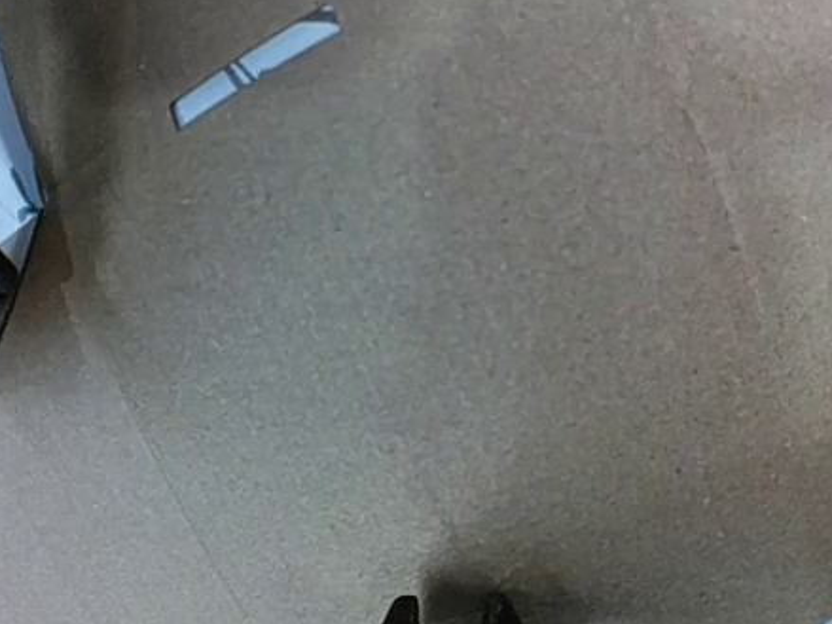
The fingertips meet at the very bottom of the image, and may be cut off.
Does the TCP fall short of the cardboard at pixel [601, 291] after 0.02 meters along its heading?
no
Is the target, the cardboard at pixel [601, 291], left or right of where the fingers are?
right
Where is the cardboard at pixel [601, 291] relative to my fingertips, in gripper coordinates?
right by 0.018 meters, then up by 0.054 meters, then forward by 0.007 meters
